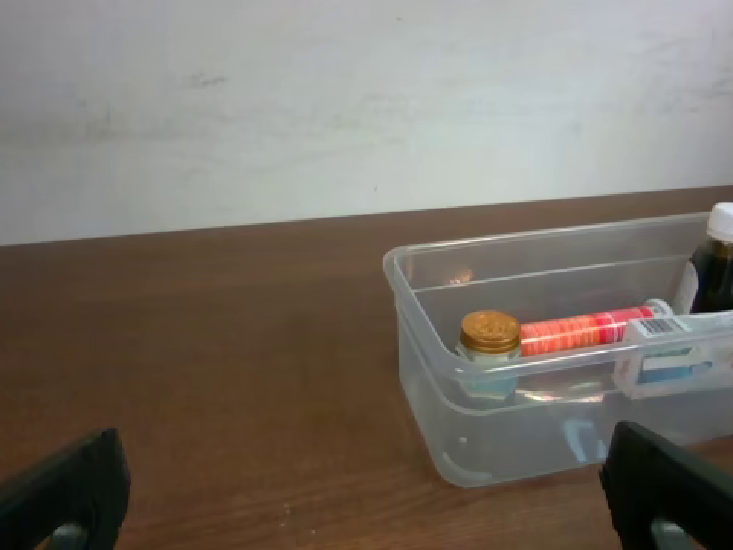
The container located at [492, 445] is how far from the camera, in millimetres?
Approx. 258 millimetres

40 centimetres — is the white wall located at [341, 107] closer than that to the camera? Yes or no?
No

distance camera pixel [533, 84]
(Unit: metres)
Approx. 0.593 metres

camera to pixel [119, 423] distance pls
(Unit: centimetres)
Approx. 33.4 centimetres

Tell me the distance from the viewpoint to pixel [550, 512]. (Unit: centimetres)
Approx. 26.9 centimetres

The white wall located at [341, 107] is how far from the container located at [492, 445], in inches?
Approx. 16.8 inches

